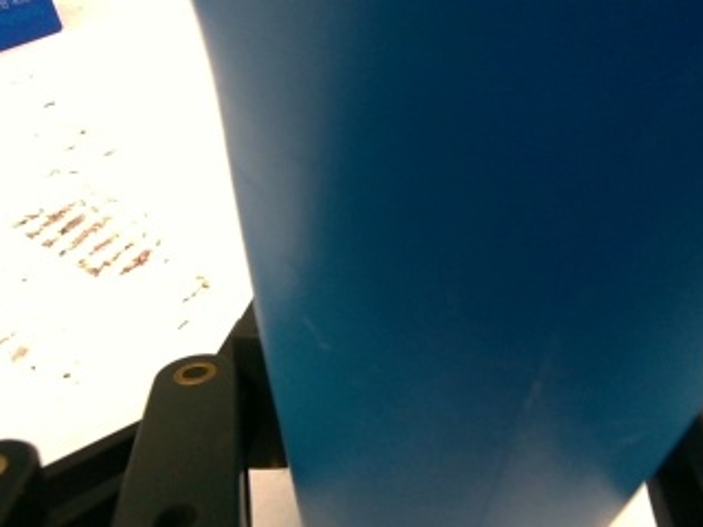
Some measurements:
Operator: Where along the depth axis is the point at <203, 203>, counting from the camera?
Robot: 241 mm
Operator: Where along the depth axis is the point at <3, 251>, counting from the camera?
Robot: 218 mm
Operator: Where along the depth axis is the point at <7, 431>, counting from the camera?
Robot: 159 mm
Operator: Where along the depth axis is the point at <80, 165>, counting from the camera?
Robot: 264 mm
